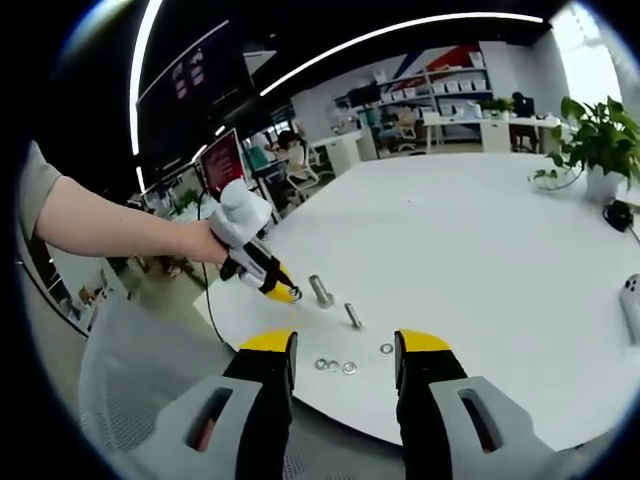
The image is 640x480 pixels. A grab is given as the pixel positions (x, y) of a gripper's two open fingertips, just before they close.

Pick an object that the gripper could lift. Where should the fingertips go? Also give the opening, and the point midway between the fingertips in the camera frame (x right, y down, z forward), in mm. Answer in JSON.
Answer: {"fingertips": [[310, 290], [331, 286]], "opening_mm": 42, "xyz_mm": [-31, 88, 375]}

